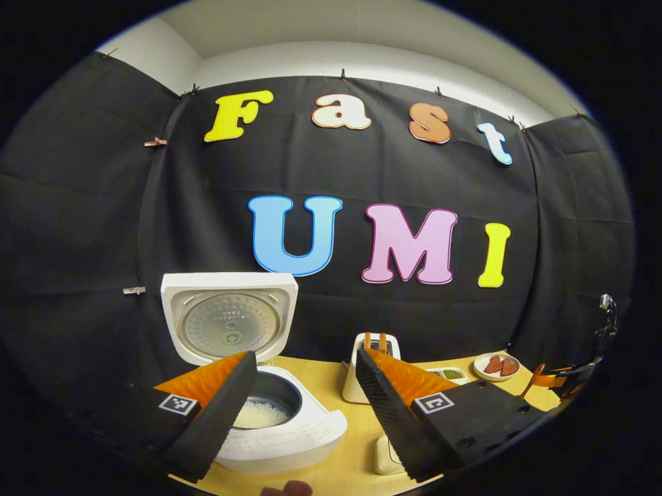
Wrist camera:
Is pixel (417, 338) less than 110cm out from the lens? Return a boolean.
True

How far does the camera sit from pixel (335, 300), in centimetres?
From where the picture was taken, pixel (335, 300) is about 74.1cm away.

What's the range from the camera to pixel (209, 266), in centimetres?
The distance from the camera to pixel (209, 266) is 72.2cm.

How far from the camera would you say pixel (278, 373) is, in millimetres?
Looking through the camera, pixel (278, 373) is about 408mm away.

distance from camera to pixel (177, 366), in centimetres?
Pixel (177, 366) lies at roughly 68.8cm from the camera.

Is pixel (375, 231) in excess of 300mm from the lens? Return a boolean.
True

